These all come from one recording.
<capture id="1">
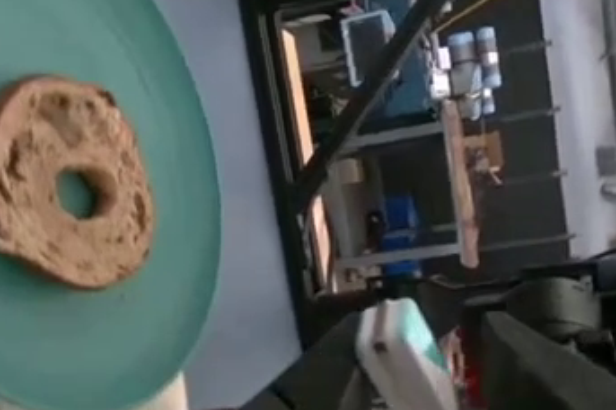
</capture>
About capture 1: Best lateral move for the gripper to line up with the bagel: left.
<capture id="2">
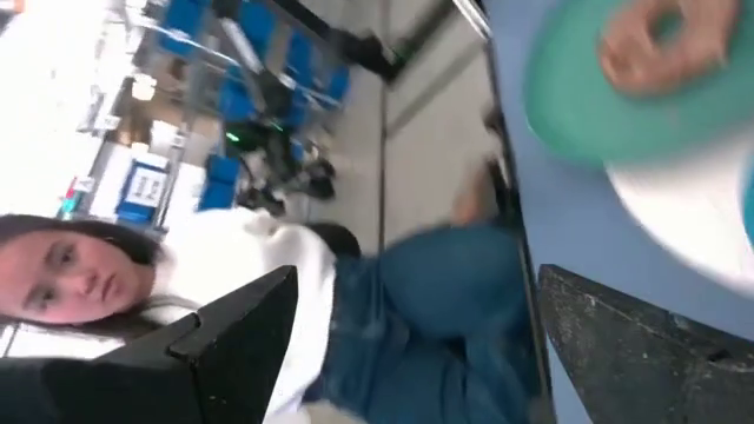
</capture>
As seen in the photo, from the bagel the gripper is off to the left.
